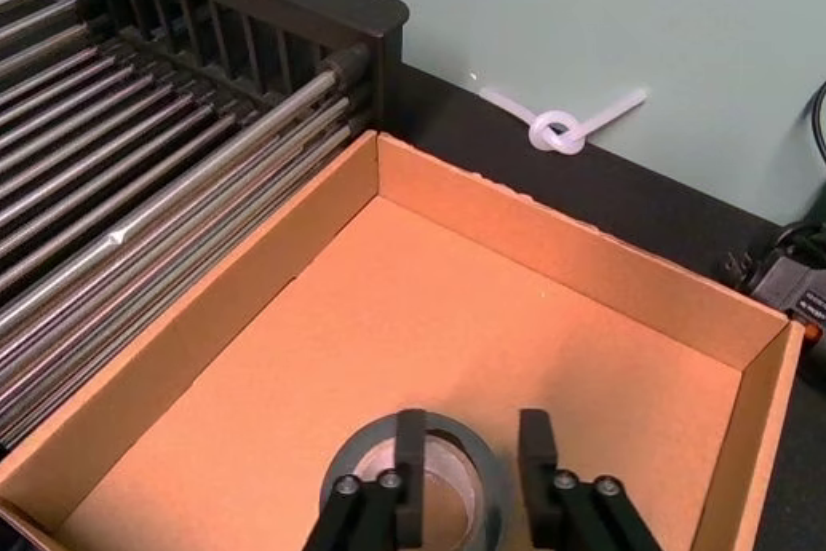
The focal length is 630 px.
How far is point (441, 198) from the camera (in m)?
0.297
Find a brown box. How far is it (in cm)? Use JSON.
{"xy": [409, 281], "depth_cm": 28.6}
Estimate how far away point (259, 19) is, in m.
0.301
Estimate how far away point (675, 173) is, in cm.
33.9
